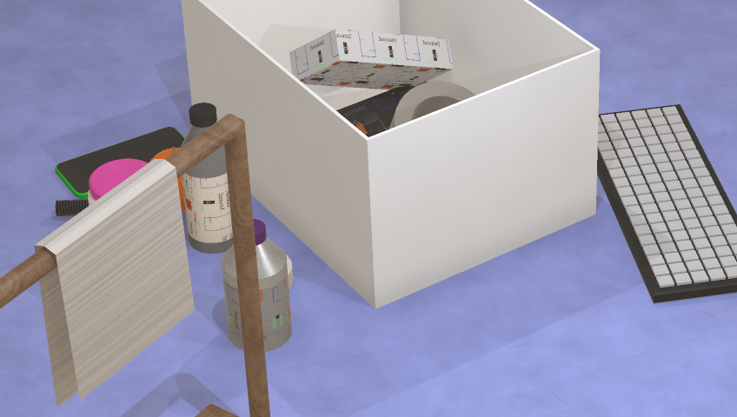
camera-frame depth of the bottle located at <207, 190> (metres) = 2.42
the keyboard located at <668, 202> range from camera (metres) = 2.49
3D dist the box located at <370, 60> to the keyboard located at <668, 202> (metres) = 0.38
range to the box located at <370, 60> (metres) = 2.51
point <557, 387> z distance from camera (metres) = 2.26
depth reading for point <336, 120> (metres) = 2.30
